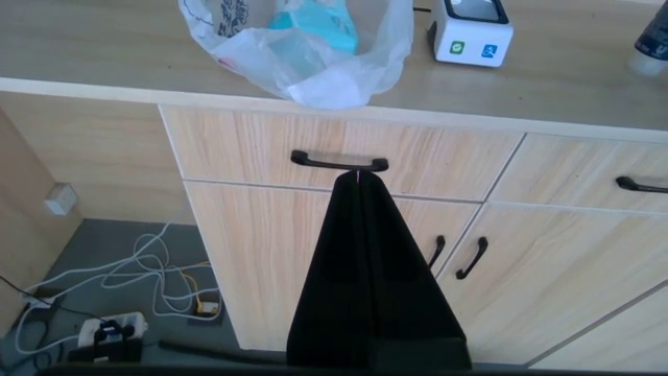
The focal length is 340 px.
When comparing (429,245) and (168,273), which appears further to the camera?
(168,273)

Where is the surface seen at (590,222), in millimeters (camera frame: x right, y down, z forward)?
(374, 38, 512)

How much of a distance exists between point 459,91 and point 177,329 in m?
1.167

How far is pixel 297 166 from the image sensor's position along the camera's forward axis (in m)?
0.476

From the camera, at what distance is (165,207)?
132.9cm

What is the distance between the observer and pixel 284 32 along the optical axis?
31.7 centimetres

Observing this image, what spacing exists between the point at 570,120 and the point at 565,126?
0.012 meters

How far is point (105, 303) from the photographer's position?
119.1cm

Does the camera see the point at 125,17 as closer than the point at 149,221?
Yes

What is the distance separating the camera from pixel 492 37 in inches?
17.23

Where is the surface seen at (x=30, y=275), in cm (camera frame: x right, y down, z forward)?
(-104.3, 26.4, 116.5)

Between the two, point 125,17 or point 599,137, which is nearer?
point 599,137

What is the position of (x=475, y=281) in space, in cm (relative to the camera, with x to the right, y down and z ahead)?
(26.4, 16.2, 66.2)

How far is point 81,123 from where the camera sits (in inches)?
40.92

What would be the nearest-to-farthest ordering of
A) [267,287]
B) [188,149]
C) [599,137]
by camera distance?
[599,137], [188,149], [267,287]

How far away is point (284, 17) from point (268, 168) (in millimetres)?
192

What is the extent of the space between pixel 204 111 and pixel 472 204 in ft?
1.237

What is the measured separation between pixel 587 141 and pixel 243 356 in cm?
110.0

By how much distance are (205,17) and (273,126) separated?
0.453 ft

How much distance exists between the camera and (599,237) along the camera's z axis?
0.540 m

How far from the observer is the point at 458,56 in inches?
17.70

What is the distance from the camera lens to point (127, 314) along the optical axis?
1145 millimetres

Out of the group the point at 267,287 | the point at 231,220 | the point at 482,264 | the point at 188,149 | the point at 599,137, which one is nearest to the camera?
the point at 599,137
